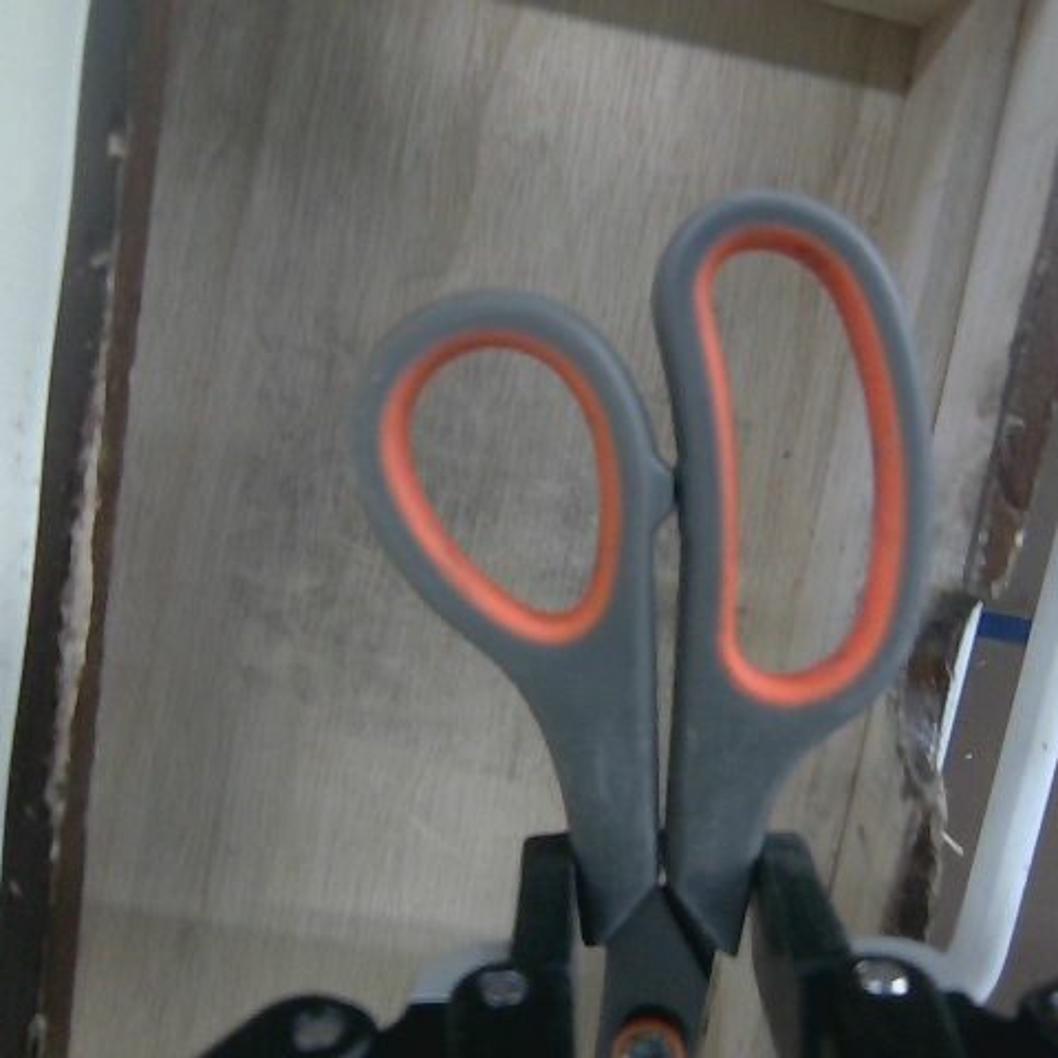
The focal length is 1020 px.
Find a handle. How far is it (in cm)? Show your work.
Pixel: (750, 717)
Edge pixels: (685, 572), (925, 565)
Size in pixels = √((925 - 685)² + (572 - 565)²) = 240 px
Real size ≈ 3.6 cm
Depth = focal length · real size / size in pixels = 1020 · 3.6 / 240 = 15.3 cm
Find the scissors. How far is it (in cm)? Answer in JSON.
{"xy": [662, 882], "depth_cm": 14.7}
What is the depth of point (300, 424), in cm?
25.2
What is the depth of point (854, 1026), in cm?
10.5
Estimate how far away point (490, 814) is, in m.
0.27
